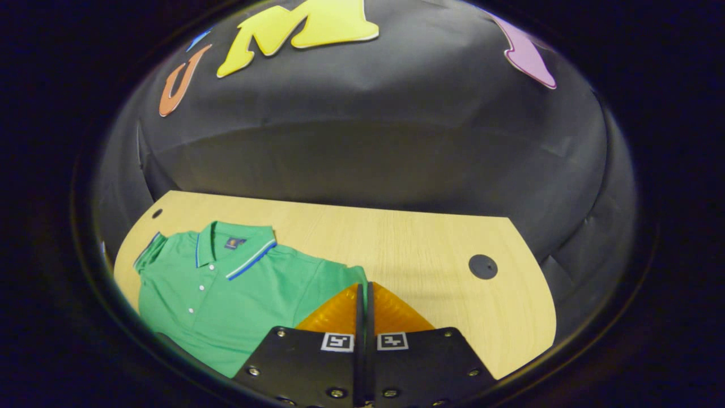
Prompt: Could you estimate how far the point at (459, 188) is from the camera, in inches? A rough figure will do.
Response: Roughly 12 inches.

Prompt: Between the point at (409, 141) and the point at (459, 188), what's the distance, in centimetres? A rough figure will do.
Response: Roughly 14 centimetres.

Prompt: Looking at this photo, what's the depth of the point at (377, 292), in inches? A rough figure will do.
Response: Roughly 5 inches.

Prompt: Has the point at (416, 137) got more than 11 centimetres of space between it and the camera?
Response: Yes.

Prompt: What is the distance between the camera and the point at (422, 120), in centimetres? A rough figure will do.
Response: Roughly 23 centimetres.

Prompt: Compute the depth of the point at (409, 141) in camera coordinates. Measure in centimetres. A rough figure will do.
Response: Roughly 26 centimetres.

